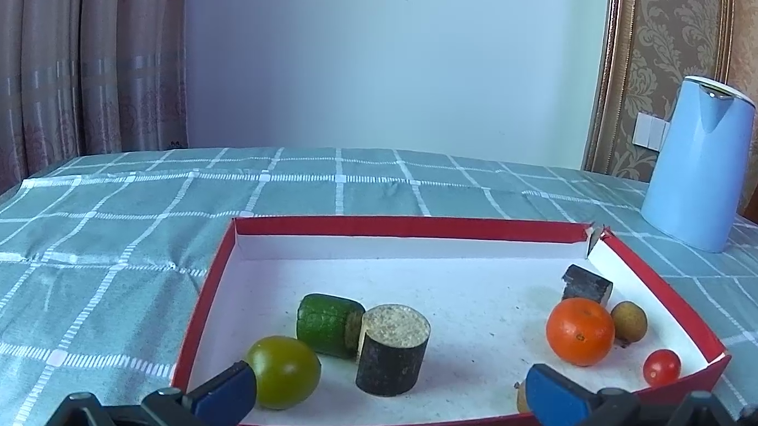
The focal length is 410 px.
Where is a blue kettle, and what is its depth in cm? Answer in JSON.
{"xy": [695, 185], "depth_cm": 43.5}
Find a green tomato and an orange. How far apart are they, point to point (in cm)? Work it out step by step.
Green tomato: pixel (285, 366), depth ≈ 17.4 cm
Orange: pixel (579, 329), depth ≈ 22.3 cm
Difference across the image ≈ 15.7 cm
Depth difference = 22.3 − 17.4 = 4.9 cm
Distance = √(difference across the image² + depth difference²) = √(15.7² + 4.9²) = 16.4 cm
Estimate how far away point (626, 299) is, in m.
0.304
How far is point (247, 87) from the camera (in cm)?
110.1
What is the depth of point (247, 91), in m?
1.105
